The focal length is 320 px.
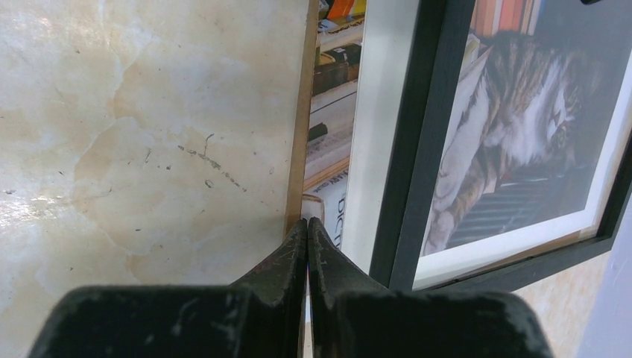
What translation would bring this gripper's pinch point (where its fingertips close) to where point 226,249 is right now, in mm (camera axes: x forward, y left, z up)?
(-13, 34, -8)

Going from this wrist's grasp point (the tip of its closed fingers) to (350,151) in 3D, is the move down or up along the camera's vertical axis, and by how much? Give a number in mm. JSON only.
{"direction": "up", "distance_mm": 35}

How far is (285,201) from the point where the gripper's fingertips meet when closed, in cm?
1.5

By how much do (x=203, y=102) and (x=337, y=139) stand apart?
0.063 m

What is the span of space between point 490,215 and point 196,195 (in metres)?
0.223

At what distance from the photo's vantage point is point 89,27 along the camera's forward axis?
0.310 feet

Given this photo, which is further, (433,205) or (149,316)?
(433,205)

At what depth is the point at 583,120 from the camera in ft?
1.003

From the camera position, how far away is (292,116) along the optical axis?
0.138 meters

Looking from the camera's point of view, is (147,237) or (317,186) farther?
(317,186)

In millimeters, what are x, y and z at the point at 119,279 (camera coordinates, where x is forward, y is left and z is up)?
(115, 71, -35)

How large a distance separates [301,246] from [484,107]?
17.0 cm

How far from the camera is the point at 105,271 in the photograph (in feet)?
0.369

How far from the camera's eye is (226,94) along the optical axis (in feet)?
0.394

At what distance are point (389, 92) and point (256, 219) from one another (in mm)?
91

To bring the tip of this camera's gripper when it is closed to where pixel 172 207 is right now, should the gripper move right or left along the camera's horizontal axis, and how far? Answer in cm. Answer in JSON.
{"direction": "left", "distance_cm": 5.0}

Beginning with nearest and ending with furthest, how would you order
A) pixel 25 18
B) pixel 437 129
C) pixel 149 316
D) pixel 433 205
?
pixel 149 316 → pixel 25 18 → pixel 437 129 → pixel 433 205

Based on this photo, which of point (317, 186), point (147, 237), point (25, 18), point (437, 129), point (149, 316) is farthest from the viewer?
point (437, 129)

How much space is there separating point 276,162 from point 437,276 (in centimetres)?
15.7

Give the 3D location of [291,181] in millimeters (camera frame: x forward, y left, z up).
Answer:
(145, 11, 0)

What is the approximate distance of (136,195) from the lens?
112 millimetres

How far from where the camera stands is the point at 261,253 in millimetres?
146

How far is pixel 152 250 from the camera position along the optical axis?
4.70 inches

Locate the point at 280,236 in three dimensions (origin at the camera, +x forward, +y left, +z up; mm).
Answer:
(149, 17, -25)

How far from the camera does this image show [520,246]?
0.296m

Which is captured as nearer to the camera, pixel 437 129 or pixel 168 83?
pixel 168 83

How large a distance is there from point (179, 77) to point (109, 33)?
0.023 meters
